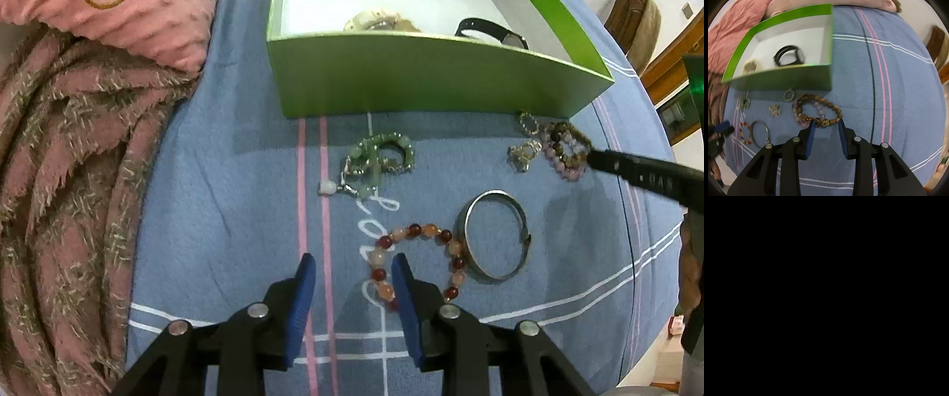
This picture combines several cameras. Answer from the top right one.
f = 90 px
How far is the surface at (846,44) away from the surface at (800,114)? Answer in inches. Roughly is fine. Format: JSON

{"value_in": 7}

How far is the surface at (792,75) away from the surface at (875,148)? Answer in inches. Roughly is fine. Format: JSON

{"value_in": 5}

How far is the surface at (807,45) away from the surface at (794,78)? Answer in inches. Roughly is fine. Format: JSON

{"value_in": 5}

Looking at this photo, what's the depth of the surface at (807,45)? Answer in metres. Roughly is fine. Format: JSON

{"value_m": 0.19}

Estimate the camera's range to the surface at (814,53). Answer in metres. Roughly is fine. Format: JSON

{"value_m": 0.18}

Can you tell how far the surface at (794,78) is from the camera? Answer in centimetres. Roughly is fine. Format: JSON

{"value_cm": 12}

